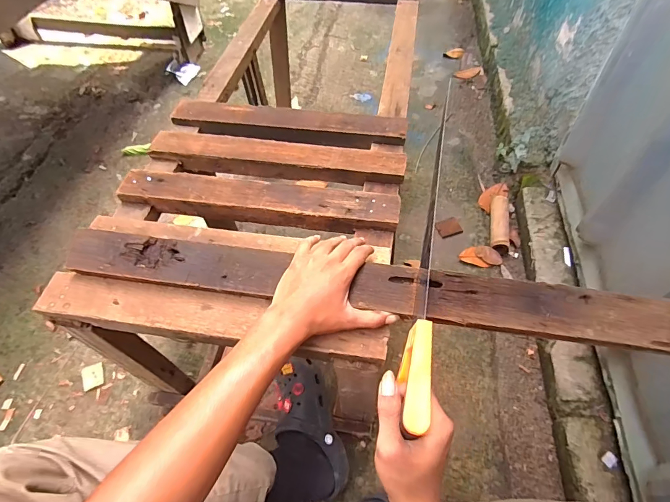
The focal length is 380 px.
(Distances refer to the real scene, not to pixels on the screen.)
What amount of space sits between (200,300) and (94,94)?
1.46m

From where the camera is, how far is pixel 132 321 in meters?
0.49

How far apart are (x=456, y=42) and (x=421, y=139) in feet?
2.37

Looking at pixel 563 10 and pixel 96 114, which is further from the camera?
pixel 96 114

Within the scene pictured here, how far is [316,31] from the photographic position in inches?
72.57

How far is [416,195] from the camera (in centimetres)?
117.8

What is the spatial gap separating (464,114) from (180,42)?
1181mm

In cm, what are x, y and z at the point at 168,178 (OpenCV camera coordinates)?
(-27.8, -12.0, 64.4)

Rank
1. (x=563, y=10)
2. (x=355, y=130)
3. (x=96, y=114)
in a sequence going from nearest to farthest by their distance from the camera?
(x=355, y=130)
(x=563, y=10)
(x=96, y=114)

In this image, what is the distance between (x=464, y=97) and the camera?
1490 millimetres

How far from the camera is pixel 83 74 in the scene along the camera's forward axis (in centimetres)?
164.4

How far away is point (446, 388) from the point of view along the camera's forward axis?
84.0cm

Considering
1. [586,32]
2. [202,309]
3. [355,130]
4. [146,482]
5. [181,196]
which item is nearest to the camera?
[146,482]

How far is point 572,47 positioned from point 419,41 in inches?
35.45

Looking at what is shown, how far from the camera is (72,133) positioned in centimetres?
139.8

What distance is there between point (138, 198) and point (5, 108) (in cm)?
137.0

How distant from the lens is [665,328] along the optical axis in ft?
1.40

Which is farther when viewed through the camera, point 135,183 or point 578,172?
point 578,172

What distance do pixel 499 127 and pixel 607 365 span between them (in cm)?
86.7

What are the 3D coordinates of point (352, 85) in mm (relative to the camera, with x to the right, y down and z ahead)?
(75, -681, 1573)

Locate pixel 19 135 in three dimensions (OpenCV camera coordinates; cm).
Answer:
(-114.5, -41.9, 140.9)

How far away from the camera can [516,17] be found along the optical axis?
1525 millimetres

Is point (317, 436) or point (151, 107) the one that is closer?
point (317, 436)
